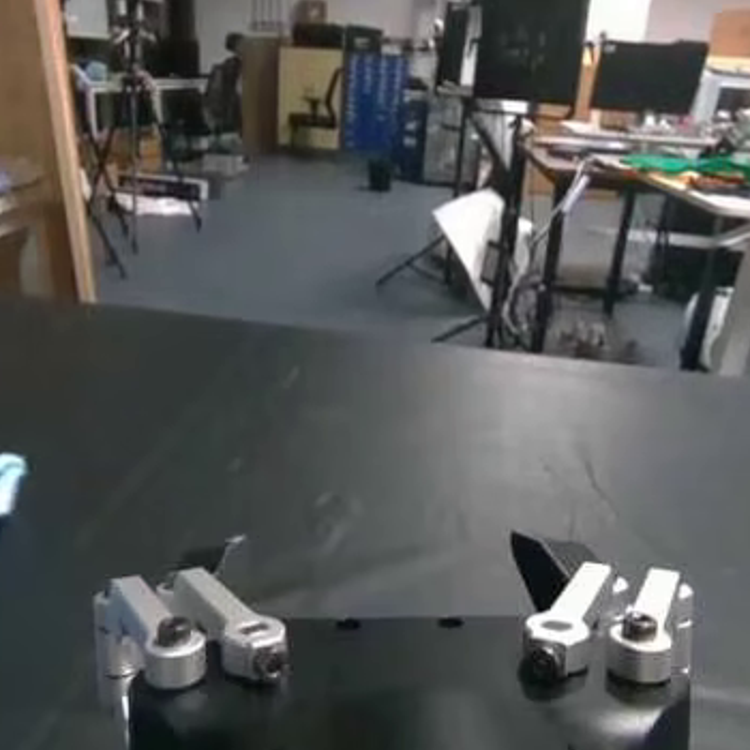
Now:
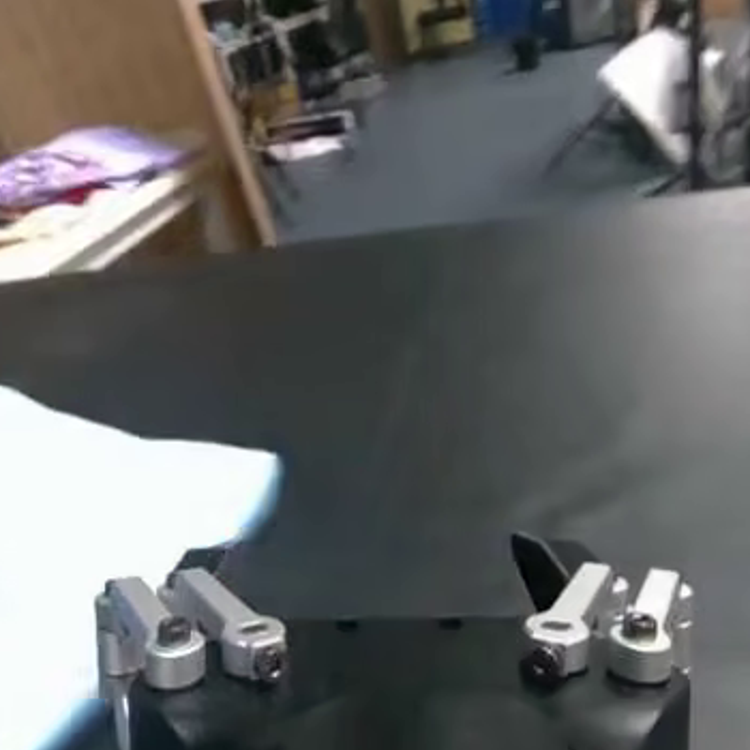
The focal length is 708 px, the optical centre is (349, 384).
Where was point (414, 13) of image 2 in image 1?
[288, 112]
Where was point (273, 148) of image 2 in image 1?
[121, 197]
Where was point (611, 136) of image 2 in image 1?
[436, 269]
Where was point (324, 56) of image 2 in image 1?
[195, 124]
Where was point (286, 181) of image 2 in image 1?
[127, 231]
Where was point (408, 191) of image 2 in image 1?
[244, 272]
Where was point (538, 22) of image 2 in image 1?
[398, 152]
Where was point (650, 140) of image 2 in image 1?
[467, 282]
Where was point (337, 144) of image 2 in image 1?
[186, 210]
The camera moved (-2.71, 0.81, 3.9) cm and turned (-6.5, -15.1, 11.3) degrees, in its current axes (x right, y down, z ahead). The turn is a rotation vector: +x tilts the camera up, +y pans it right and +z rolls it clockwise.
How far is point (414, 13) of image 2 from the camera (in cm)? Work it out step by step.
Same point in image 1: (288, 112)
Lens distortion: small
With the camera's turn undone = (288, 112) rotated by (6.5, 15.1, -11.3) degrees = (413, 14)
Parallax in x = 413 - 414 = -1 px, too small to triangulate
Estimated depth ≈ 673.0 cm
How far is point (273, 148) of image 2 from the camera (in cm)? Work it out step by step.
Same point in image 1: (121, 197)
Lens distortion: small
With the camera's turn undone = (121, 197) rotated by (6.5, 15.1, -11.3) degrees = (271, 151)
Parallax in y = 151 - 148 = 3 px, too small to triangulate
Estimated depth ≈ 457.3 cm
